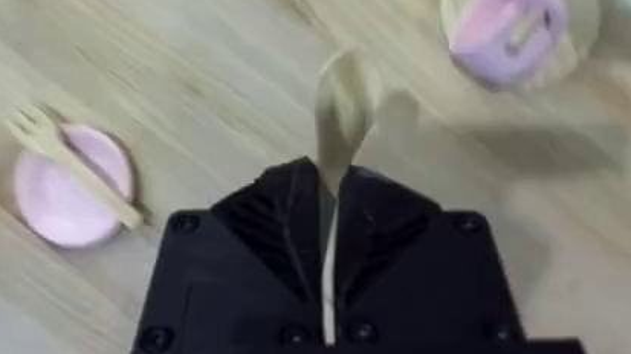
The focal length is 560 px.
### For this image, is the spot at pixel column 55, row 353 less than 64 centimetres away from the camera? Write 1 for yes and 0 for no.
1

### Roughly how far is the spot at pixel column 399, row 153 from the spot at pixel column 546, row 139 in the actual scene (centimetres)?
9.4 centimetres

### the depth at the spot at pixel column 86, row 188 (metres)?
0.371 metres

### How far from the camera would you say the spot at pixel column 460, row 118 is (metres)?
0.362 metres

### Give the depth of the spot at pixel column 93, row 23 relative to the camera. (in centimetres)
38.3 centimetres

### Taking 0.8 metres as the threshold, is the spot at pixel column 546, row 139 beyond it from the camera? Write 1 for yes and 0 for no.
0

